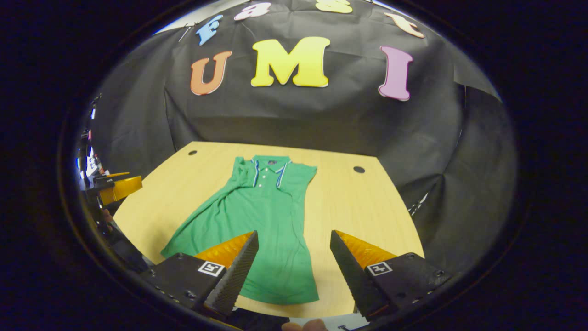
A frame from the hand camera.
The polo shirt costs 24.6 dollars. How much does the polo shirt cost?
24.6 dollars
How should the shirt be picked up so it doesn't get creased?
Gently, by both shoulders
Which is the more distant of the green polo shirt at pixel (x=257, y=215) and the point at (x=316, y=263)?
The green polo shirt at pixel (x=257, y=215).
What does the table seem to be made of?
It seems to be made of light-coloured wood or a wood-look laminate.
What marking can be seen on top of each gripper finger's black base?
A black and white square tag
